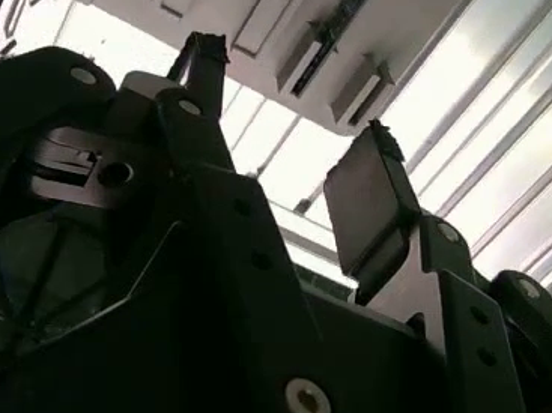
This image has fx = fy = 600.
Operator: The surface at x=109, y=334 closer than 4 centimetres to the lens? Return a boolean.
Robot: False
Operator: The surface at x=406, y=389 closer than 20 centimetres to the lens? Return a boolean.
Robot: True
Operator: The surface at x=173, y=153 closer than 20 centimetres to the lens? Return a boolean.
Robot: True
